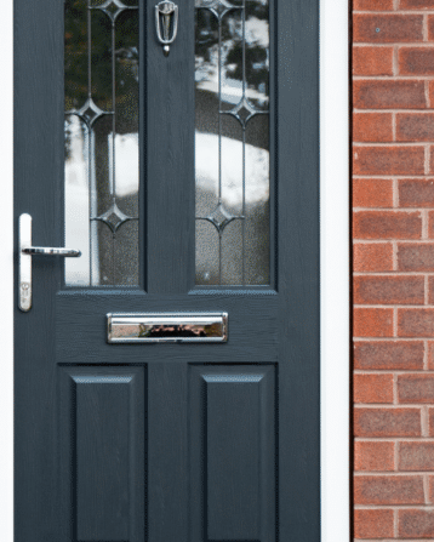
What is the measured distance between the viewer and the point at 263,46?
3893mm

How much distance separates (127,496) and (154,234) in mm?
842

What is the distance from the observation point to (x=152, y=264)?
382 centimetres

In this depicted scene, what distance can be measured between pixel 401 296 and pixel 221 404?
0.67 meters

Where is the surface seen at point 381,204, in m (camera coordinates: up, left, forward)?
(0.21, -0.52, 3.80)

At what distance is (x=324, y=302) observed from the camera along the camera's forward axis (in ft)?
12.5

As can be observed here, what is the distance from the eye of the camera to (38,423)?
3792mm

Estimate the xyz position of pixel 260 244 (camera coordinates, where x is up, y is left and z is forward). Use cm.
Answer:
(9, -14, 388)

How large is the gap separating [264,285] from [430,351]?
562 mm

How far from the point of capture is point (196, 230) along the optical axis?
3.87m

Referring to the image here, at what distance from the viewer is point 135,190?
152 inches

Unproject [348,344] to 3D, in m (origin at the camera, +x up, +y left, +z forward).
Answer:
(-0.23, -0.42, 3.81)

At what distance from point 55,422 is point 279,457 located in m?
0.72

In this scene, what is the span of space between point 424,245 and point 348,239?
239mm

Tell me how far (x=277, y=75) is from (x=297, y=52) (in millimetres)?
97

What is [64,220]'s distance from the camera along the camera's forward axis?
3.84 meters

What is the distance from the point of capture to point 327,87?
151 inches

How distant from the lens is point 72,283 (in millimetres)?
3839
